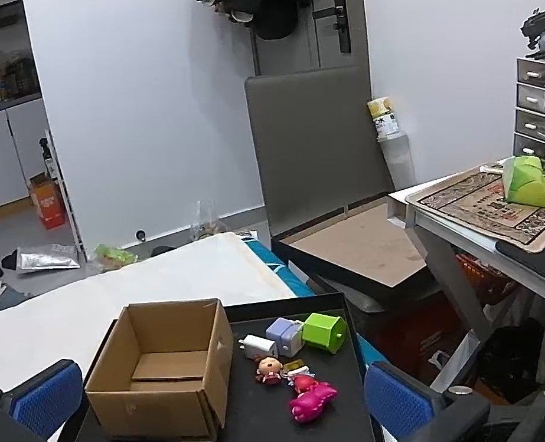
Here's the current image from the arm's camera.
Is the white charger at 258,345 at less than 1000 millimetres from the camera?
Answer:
Yes.
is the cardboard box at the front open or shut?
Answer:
it's open at the top.
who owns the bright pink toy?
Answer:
i can't tell who owns it from a photo.
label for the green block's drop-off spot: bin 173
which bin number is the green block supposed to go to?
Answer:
bin 173
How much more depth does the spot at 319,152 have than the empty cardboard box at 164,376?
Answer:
556 millimetres.
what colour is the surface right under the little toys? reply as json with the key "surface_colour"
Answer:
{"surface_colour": "black"}
